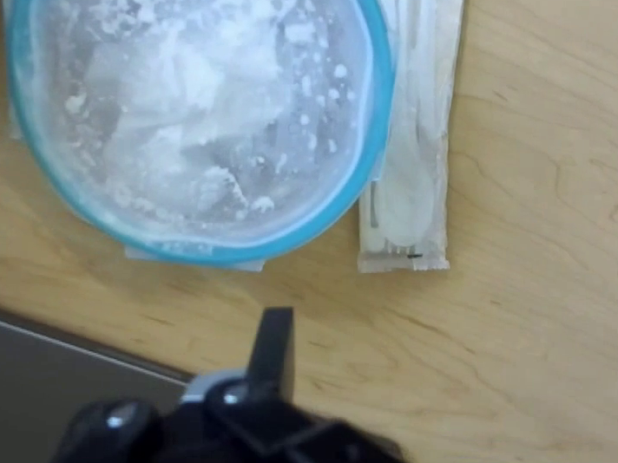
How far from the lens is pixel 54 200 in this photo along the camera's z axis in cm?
37.8

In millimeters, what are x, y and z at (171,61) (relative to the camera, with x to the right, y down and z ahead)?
(-58, -72, 277)

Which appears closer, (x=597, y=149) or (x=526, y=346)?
(x=597, y=149)

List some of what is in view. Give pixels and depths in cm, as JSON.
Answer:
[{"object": "lunchbox", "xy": [201, 101], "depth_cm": 28.2}]

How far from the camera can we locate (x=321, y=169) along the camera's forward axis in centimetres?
28.9

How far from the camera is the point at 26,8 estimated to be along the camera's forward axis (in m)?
0.270

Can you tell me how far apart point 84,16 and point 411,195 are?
0.601 ft

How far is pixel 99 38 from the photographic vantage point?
10.81 inches

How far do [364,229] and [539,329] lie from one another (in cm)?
13.2

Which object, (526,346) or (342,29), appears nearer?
(342,29)

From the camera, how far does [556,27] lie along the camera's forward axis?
13.41 inches

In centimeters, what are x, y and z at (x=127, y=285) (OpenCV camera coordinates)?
(-11.0, 3.3, 39.2)

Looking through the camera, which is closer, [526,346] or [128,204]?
[128,204]

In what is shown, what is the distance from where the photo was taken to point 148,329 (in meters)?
0.399

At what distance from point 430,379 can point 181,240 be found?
7.81 inches

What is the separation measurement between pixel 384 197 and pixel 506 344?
5.08 inches

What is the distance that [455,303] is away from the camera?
38.8 centimetres

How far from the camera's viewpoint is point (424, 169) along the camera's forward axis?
349 mm
